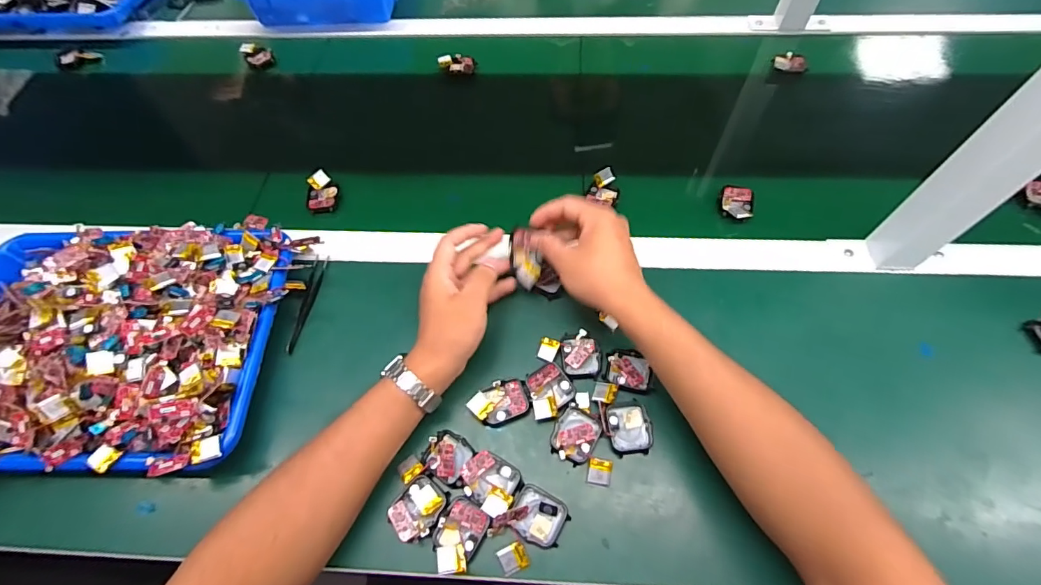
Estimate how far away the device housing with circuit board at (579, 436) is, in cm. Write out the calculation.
Opposite edges: (586, 412), (562, 460)
Real size ≈ 4.8 cm
Size in the image = √((586 − 562)² + (460 − 412)²) = 54 px
Focal length ≈ 460 px
Depth = focal length × real size ÷ size in the image = 460 × 4.8 ÷ 54 = 40.9 cm
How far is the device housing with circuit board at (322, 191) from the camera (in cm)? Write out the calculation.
Opposite edges: (321, 168), (321, 213)
Real size ≈ 5.6 cm
Size in the image = 213 − 168 = 45 px
Depth = focal length × real size ÷ size in the image = 460 × 5.6 ÷ 45 = 57.2 cm
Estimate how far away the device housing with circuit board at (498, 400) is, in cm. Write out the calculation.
Opposite edges: (468, 409), (524, 385)
Real size ≈ 5.7 cm
Size in the image = √((524 − 468)² + (409 − 385)²) = 61 px
Depth = focal length × real size ÷ size in the image = 460 × 5.7 ÷ 61 = 43.0 cm
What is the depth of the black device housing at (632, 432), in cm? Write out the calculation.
Opposite edges: (629, 403), (629, 453)
Real size ≈ 4.6 cm
Size in the image = 453 − 403 = 50 px
Depth = focal length × real size ÷ size in the image = 460 × 4.6 ÷ 50 = 42.3 cm
